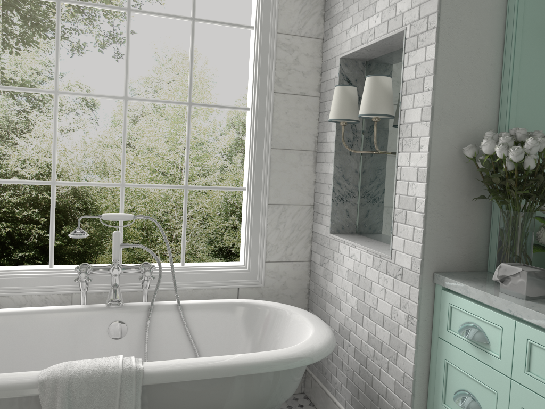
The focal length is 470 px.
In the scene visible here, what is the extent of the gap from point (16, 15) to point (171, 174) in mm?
3307

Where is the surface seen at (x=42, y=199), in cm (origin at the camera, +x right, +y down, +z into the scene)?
(-358, 23, 733)

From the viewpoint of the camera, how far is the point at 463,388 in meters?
1.91

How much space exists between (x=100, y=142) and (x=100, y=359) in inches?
245

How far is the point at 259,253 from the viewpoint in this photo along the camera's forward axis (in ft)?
10.2

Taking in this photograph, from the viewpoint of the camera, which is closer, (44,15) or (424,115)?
(424,115)

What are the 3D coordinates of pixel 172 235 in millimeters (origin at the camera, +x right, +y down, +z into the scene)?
(-1691, 855, 7989)

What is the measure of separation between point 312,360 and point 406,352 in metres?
0.43

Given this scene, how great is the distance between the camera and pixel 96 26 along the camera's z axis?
7.42 meters

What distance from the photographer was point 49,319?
247cm

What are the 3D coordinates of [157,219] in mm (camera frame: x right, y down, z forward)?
(-1929, 586, 7895)

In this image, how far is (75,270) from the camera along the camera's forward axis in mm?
2511

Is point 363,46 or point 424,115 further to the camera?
point 363,46

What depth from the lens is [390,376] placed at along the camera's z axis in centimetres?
226

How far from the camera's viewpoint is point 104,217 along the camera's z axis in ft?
8.64

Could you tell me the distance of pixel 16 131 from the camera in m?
7.16

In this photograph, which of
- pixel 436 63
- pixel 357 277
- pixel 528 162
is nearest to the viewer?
pixel 528 162

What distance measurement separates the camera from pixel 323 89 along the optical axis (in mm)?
3118

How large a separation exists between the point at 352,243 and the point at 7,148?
6.37m

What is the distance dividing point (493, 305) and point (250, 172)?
1.70 m

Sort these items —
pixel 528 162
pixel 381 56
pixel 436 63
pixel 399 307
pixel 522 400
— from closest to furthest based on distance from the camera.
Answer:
1. pixel 522 400
2. pixel 528 162
3. pixel 436 63
4. pixel 399 307
5. pixel 381 56

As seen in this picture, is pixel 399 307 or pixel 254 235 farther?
pixel 254 235

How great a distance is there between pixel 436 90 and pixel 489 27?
1.30 feet
